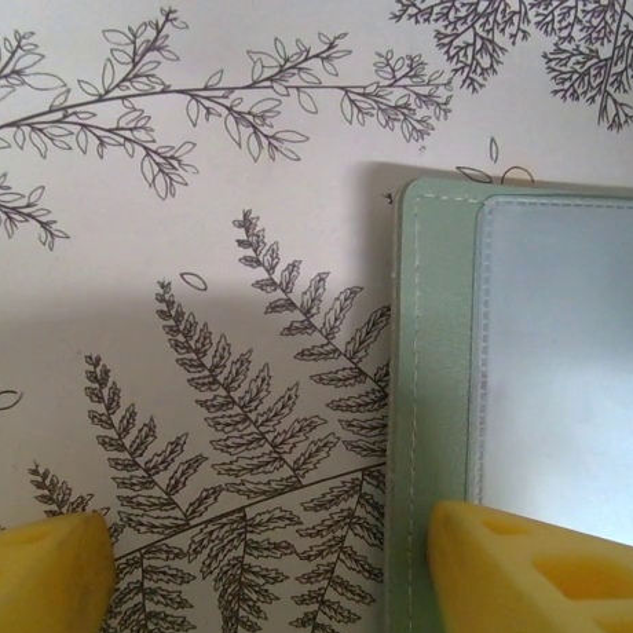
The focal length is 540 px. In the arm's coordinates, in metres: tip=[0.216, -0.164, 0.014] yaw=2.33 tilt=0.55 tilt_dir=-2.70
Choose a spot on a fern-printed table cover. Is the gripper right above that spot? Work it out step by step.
Fern-printed table cover: at (103, 219)
Where the gripper would land: (262, 521)
Gap right in the image ≈ -0.028 m
Gap up in the image ≈ 0.054 m
Image right, in the arm's axes = (cos(yaw), sin(yaw)) = (cos(2.33), sin(2.33)) = (-0.688, 0.725)
Image up, in the arm's axes = (-sin(yaw), cos(yaw)) = (-0.725, -0.688)
Move = gap right × image right + gap up × image up = -0.028 × (-0.688, 0.725) + 0.054 × (-0.725, -0.688) = (-0.020, -0.057) m
Target = tip + move = (0.216, -0.164) + (-0.020, -0.057) = (0.196, -0.221) m
Distance to move = √((-0.020)² + (-0.057)²) = 0.060 m
Lined up (within 0.02 m)? 0.060 ≥ 0.02, so no
